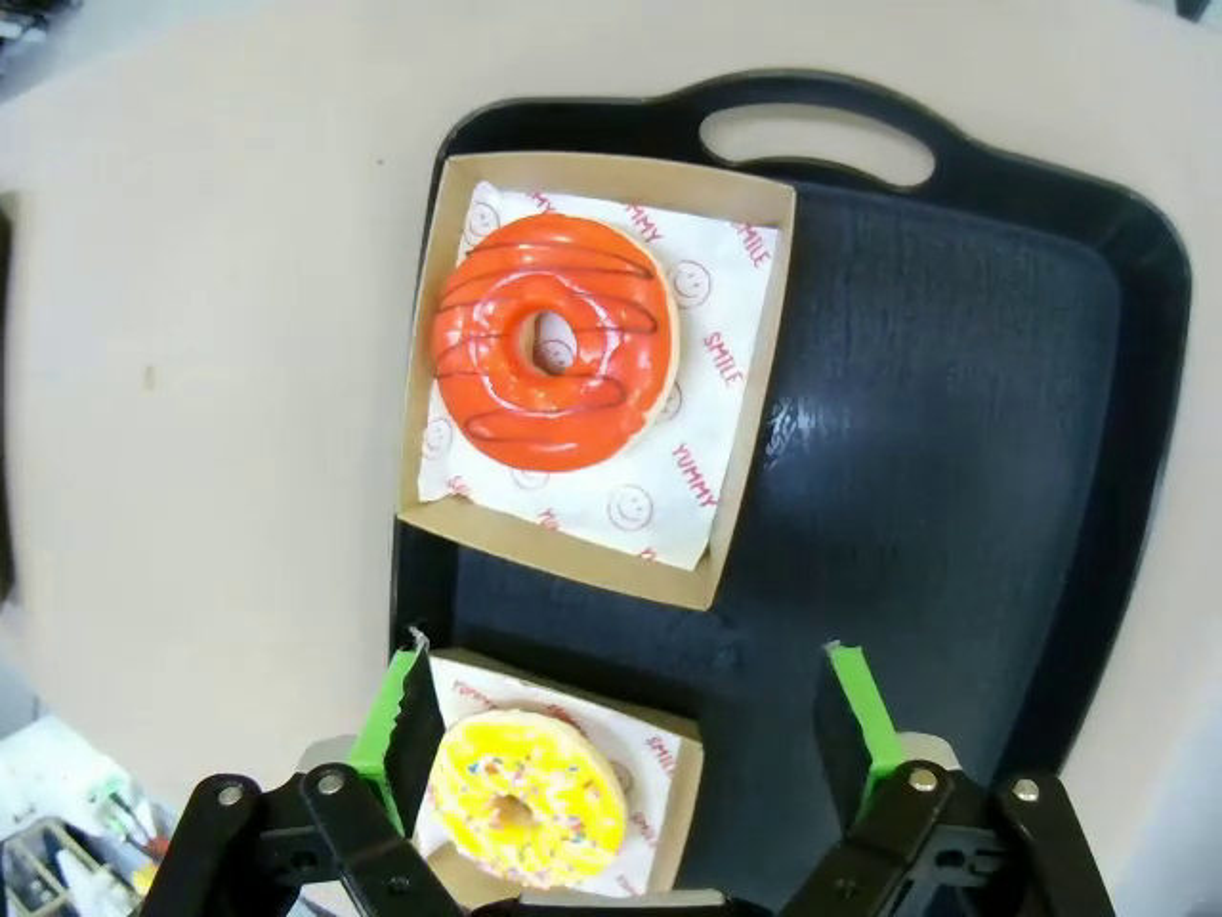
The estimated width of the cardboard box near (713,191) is 13.4 cm.
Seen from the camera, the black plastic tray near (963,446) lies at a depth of 23.1 cm.
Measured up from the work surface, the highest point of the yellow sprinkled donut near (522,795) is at 4.2 cm.
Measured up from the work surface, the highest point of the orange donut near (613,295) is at 4.4 cm.
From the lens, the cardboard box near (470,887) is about 30.7 cm away.
